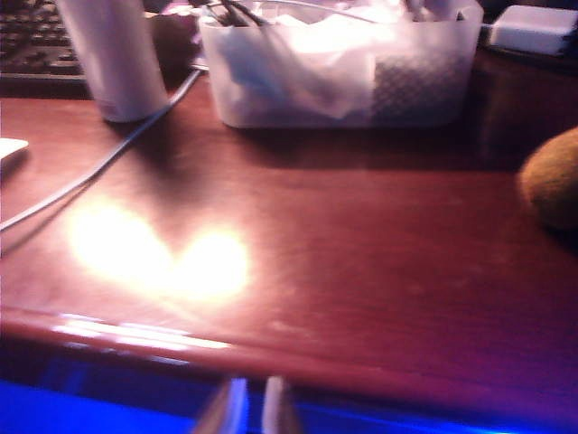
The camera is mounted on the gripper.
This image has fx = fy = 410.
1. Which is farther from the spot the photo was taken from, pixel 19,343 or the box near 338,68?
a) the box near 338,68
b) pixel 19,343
a
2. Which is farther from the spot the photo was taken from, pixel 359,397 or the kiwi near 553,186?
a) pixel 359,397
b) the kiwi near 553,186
b
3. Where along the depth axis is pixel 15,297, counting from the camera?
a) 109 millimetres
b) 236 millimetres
b
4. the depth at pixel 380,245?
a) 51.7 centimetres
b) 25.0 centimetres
b
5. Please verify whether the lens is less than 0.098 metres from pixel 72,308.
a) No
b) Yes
a
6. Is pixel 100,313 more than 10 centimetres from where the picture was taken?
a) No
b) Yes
b
